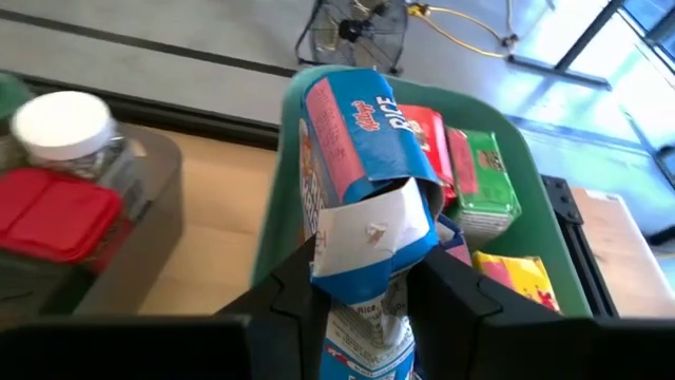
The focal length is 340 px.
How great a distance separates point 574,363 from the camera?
3.9 centimetres

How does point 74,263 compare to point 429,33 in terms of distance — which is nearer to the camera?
point 74,263

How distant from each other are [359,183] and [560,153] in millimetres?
2160

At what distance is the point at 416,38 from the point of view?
2229mm

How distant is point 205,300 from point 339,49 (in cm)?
151.3

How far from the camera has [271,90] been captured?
168.2 cm

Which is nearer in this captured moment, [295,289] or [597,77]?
[295,289]

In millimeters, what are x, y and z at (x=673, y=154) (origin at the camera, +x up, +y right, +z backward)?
(199, 2026, -2042)

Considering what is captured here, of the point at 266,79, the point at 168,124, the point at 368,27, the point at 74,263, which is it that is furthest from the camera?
the point at 266,79

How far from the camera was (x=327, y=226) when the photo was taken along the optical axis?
0.081 m

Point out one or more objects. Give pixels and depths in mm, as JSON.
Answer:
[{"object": "green tub", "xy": [276, 201], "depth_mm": 242}, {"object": "small blue cereal box", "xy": [363, 168], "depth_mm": 84}]

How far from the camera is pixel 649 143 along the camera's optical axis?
2.119 m

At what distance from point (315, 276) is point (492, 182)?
17.8cm

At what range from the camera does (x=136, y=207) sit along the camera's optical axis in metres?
0.215

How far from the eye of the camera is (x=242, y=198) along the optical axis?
318 millimetres

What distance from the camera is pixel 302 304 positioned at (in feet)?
0.206

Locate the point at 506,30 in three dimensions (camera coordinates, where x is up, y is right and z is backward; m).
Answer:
(1.212, 1.313, -2.611)
